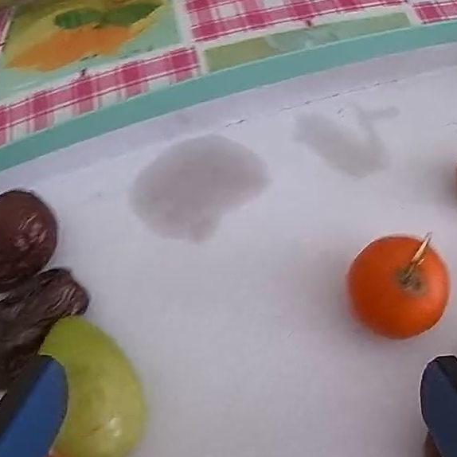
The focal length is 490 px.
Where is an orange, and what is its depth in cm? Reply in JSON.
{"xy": [398, 287], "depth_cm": 14.7}
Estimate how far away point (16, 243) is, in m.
0.175
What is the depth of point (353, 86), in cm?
21.7
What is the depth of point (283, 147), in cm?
20.9
